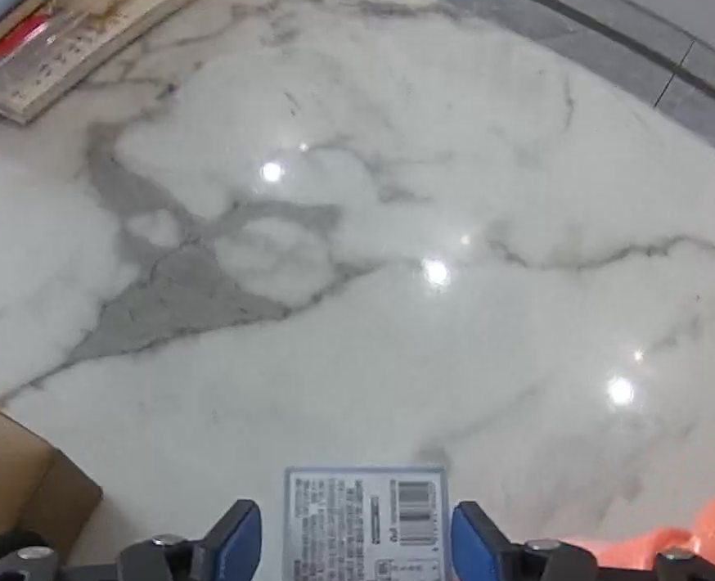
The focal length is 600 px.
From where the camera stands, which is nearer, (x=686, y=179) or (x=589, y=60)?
(x=686, y=179)

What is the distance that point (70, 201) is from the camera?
26.9 cm

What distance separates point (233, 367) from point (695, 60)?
1379mm

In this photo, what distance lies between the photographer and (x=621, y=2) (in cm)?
129.0

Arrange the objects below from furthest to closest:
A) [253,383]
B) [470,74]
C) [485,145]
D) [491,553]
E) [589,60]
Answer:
[589,60] > [470,74] > [485,145] > [253,383] > [491,553]

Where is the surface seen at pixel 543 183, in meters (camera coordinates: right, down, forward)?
(0.092, -0.055, 0.294)

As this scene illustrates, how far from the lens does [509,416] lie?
0.221 metres

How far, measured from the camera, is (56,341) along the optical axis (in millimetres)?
227

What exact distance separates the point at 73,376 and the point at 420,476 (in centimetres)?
14.3

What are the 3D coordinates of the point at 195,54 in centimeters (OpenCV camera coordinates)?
(-9.5, -14.3, 33.9)

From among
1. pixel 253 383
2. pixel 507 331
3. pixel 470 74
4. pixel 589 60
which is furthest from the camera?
pixel 589 60

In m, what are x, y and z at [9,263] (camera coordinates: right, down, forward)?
(-0.158, -0.017, 0.248)

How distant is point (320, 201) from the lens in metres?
0.275

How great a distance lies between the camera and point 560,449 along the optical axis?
0.215 m

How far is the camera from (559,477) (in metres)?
0.209

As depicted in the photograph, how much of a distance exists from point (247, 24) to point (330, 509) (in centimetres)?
31.6

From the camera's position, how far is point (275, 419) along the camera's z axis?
8.46 inches

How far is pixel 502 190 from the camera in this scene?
0.288 m

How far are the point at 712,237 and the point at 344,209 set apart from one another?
19.5cm

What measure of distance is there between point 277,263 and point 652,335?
0.542 ft

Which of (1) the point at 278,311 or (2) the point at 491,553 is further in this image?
(1) the point at 278,311

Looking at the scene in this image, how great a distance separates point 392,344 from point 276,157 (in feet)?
0.372

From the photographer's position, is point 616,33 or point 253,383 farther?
point 616,33
